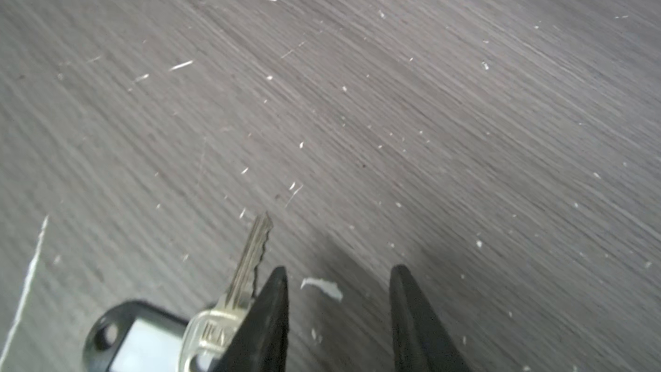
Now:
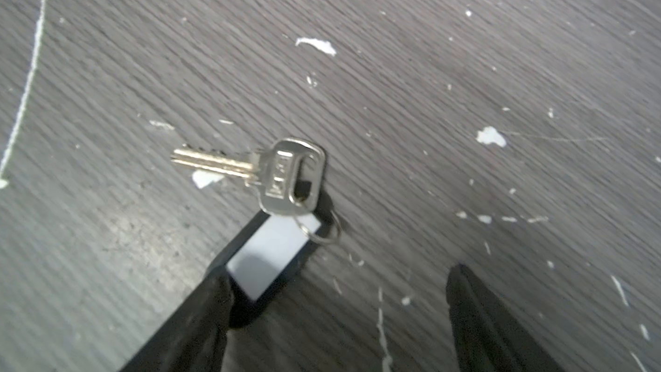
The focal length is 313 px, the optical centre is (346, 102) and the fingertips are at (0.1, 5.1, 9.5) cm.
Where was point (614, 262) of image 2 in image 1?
out of view
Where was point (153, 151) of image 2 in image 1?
out of view
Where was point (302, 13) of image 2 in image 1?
[309, 247]
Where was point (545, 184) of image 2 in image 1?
out of view
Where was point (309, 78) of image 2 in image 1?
[314, 331]
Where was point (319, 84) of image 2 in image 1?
[324, 340]
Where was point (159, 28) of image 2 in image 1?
[158, 268]
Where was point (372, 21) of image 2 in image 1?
[380, 255]
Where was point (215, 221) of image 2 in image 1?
out of view
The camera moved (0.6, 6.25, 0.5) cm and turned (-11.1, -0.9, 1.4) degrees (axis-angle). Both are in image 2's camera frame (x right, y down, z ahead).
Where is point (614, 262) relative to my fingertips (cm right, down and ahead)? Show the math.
In image 1: out of view, so can't triangulate
Depth by eye ≈ 11.1 cm
Right of the camera ≈ 9.5 cm
Down from the camera ≈ 5.3 cm
From the fingertips = (right, down, depth) - fingertips = (9.5, 5.3, 11.1) - (0.1, 5.1, 9.5) = (9.4, 0.2, 1.6) cm
Is that point where the fingertips would close? no
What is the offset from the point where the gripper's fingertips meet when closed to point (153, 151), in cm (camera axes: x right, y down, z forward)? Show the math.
In image 1: out of view, so can't triangulate
Depth by eye ≈ 11.0 cm
Right of the camera = (x - centre x) * depth / focal length = (153 - 346) * 11.0 / 313 = -6.8 cm
Down from the camera = (y - centre y) * depth / focal length = (151 - 102) * 11.0 / 313 = 1.7 cm
From the fingertips = (right, down, depth) - fingertips = (-6.8, 1.7, 11.0) - (0.1, 5.1, 9.5) = (-6.9, -3.4, 1.5) cm
Is that point where the fingertips would close? no
